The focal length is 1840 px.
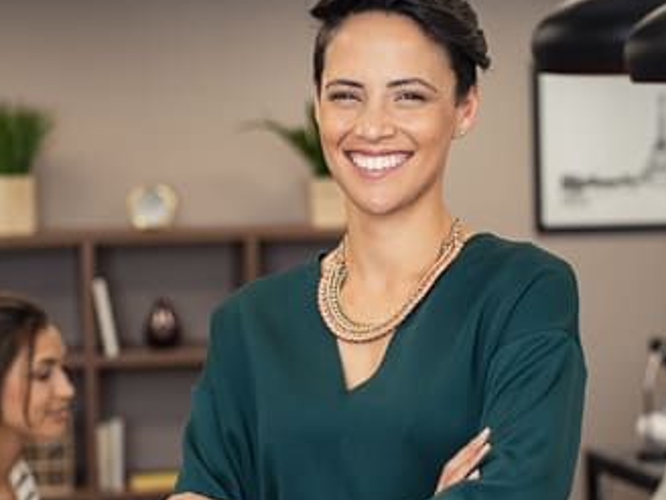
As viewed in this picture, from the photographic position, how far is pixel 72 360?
23.2ft

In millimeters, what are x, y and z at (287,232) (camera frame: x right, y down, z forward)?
(-176, -67, 7156)

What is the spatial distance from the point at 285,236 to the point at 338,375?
5.21 meters

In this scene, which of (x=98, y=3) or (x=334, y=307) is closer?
(x=334, y=307)

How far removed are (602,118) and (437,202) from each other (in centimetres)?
569

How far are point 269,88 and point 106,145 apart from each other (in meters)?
0.68

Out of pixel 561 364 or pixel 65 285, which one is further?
pixel 65 285

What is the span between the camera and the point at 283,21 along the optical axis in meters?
7.46

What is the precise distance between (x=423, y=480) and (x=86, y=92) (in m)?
5.60

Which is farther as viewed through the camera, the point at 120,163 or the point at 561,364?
the point at 120,163

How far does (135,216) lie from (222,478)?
5250mm

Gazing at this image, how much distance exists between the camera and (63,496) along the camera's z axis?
276 inches

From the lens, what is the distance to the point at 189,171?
7427mm

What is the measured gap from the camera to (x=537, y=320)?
192cm

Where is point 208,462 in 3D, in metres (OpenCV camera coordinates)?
(-0.14, 0.23, 2.05)

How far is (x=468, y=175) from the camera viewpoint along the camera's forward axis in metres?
7.56

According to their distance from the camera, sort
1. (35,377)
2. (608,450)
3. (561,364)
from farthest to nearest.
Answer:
(608,450), (35,377), (561,364)

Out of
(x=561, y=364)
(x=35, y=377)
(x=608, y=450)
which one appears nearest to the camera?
(x=561, y=364)

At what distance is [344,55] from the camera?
6.41ft

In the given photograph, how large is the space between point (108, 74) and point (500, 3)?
5.30ft

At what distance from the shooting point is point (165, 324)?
23.4 ft

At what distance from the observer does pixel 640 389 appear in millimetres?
7669

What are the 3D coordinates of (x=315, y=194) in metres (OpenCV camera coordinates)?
(-0.07, -0.22, 7.20)
